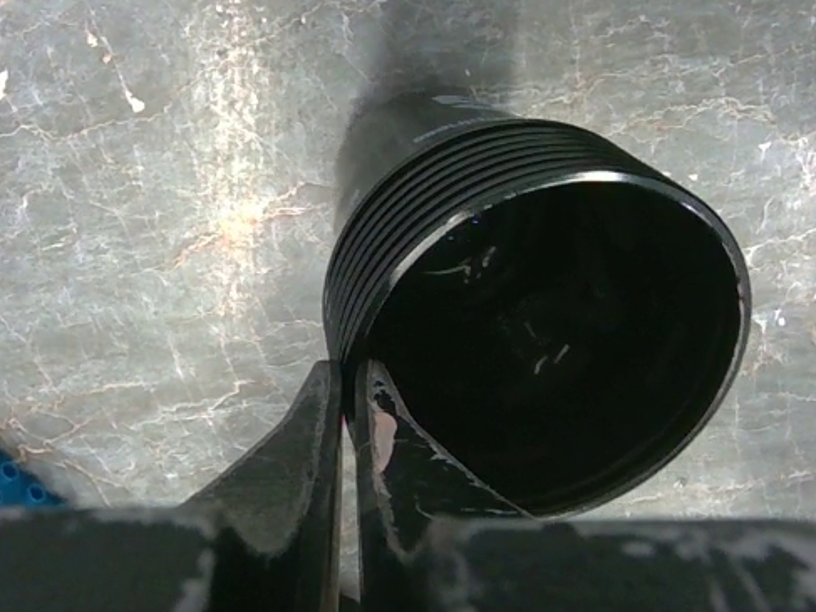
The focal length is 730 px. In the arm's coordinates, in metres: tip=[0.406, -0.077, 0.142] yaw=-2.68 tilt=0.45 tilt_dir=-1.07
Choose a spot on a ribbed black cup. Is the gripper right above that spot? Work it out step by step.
Ribbed black cup: pixel (542, 290)
Where the gripper would land: (357, 190)
Gap right in the picture ≈ 0.052 m
Gap up in the picture ≈ -0.006 m
Picture right, in the arm's axes = (cos(yaw), sin(yaw)) = (cos(-2.68), sin(-2.68)) = (-0.895, -0.445)
Picture up, in the arm's axes = (-sin(yaw), cos(yaw)) = (0.445, -0.895)
Move = gap right × picture right + gap up × picture up = 0.052 × (-0.895, -0.445) + (-0.006) × (0.445, -0.895) = (-0.049, -0.018) m
New position = tip + move = (0.406, -0.077) + (-0.049, -0.018) = (0.357, -0.095) m
Distance to move = √((-0.049)² + (-0.018)²) = 0.052 m
Lined up (within 0.02 m)? 0.052 ≥ 0.02, so no
